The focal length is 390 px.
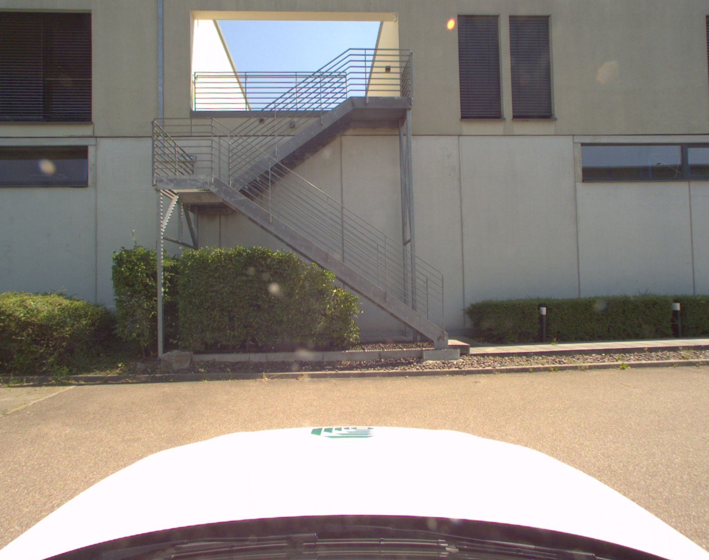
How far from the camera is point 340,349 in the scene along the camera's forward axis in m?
6.93

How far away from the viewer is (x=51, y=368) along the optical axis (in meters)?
6.09

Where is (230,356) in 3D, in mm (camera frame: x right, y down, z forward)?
(-2226, 1347, 6723)

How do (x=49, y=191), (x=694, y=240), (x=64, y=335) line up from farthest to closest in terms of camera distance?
(x=694, y=240), (x=49, y=191), (x=64, y=335)

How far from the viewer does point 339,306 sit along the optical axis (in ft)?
22.7

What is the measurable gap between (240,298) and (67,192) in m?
5.54

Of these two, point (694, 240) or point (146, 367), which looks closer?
point (146, 367)

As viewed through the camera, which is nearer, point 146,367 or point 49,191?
point 146,367

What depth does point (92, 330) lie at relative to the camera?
6.81 meters

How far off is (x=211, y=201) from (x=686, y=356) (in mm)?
9204

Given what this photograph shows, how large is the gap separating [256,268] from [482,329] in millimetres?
5077

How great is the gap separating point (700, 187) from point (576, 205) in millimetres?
3219

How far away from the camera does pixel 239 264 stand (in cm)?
665

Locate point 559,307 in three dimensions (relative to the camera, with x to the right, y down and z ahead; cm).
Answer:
(427, 58, 831)

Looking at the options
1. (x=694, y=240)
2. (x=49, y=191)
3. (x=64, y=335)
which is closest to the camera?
(x=64, y=335)

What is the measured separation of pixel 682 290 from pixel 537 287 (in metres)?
3.64

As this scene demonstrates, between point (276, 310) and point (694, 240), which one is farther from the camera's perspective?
point (694, 240)

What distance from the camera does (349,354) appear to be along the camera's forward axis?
691 centimetres

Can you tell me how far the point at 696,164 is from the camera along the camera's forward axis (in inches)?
482

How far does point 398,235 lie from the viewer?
9305 mm

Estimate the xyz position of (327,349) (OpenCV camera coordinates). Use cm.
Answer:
(-51, 124, 689)

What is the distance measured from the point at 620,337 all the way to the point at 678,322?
1.25 m

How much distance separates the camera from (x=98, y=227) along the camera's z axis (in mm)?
8710
